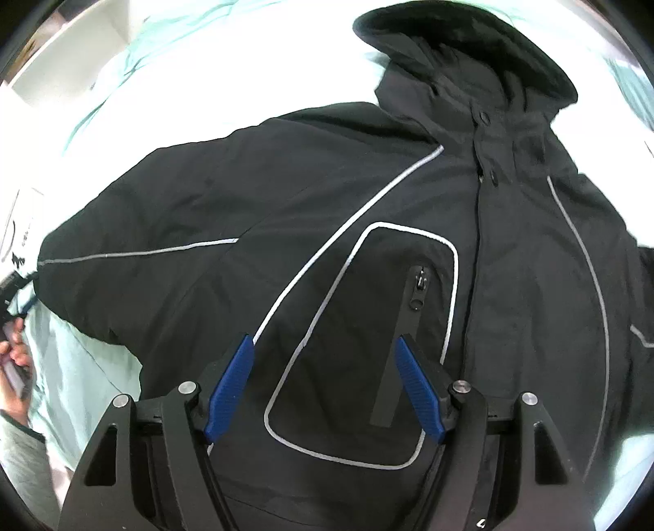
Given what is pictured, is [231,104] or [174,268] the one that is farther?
[231,104]

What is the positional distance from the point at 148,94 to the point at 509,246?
24.11 inches

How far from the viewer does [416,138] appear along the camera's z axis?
0.623 feet

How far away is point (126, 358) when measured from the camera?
7.35 inches

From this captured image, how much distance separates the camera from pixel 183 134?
0.252 metres

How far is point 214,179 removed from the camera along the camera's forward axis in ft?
0.652

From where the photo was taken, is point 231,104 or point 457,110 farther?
point 231,104

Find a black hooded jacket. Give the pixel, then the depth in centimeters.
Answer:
(368,213), 17.9 centimeters

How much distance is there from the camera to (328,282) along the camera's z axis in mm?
167

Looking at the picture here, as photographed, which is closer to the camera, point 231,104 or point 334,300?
point 334,300

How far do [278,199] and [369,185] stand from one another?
2.81 inches

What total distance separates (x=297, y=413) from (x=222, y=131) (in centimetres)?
28.8

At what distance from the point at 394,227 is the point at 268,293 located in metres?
0.099

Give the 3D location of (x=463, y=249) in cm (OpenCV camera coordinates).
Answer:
(10.1, -1.5, 16.4)

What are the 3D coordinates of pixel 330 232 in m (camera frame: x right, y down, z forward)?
(0.004, -0.027, 0.177)

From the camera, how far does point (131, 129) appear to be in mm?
285

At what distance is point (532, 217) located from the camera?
0.532 ft

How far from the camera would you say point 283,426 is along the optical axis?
142 mm
